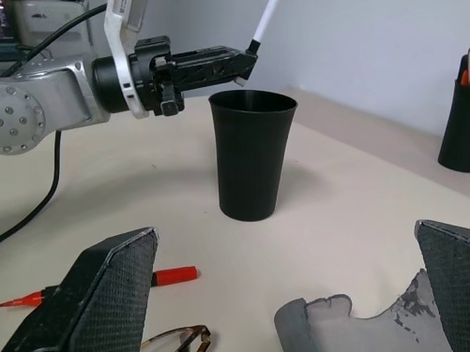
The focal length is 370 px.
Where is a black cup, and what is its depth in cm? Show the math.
Pixel: (247, 187)
Edge pixels: (252, 91), (264, 218)
Apparent size = √((264 − 252)² + (218 − 91)²) = 128 px
True size ≈ 12.9 cm
Distance = focal length × true size ÷ apparent size = 370 × 12.9 ÷ 128 = 37.3 cm
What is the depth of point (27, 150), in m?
0.30
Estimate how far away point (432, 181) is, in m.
0.50
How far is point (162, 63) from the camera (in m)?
0.30
